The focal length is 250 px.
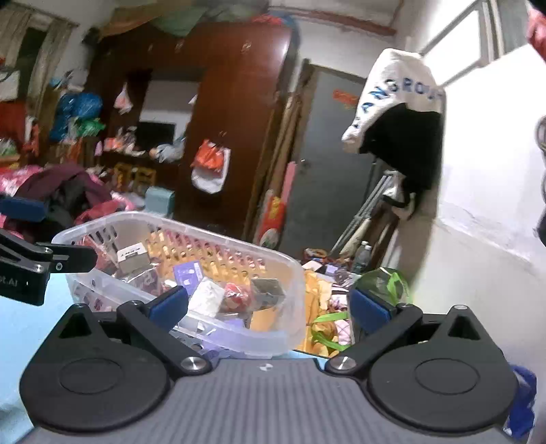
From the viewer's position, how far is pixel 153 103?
8.817 ft

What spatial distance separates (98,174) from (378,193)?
2657mm

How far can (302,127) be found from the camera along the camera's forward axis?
2.386 meters

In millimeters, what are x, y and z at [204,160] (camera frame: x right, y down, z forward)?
(-606, -632, 2192)

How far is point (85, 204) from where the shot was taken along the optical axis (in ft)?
3.129

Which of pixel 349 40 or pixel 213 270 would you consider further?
pixel 349 40

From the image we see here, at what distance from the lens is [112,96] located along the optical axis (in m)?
2.272

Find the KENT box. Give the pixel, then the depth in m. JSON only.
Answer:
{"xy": [131, 254], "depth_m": 0.248}

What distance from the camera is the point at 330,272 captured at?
4.527ft

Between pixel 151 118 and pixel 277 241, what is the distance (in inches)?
86.11

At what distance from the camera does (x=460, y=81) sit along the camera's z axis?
76.0 centimetres

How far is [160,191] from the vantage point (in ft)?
7.568

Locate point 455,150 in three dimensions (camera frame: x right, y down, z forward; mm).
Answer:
(763, -331, 815)

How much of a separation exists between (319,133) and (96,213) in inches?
81.95

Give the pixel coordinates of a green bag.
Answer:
(383,283)

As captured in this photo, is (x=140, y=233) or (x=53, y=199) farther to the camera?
(x=53, y=199)

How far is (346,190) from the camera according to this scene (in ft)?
7.980

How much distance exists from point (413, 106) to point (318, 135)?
1442 millimetres
